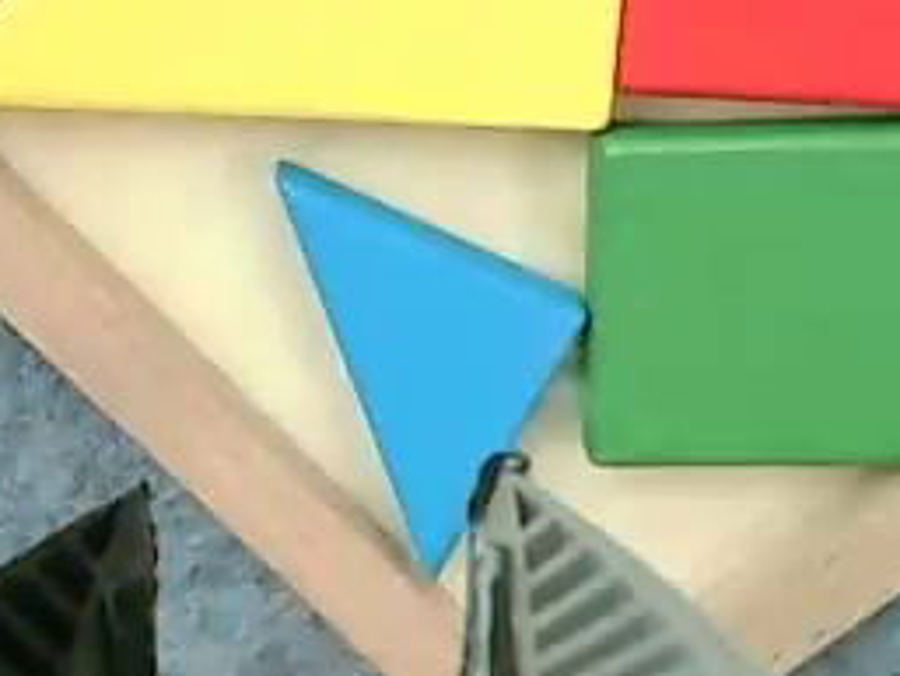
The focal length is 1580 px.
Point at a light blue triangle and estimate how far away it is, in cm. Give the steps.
Position in the image: (425, 327)
Endpoints: (349, 371), (565, 287)
Apparent span = √((565 - 349)² + (371 - 287)²) = 232 px
True span ≈ 2.3 cm
Depth = focal length · true span / apparent span = 1580 · 2.3 / 232 = 15.7 cm
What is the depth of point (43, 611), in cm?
11.4
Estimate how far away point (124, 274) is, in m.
0.17
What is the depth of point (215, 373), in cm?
16.8
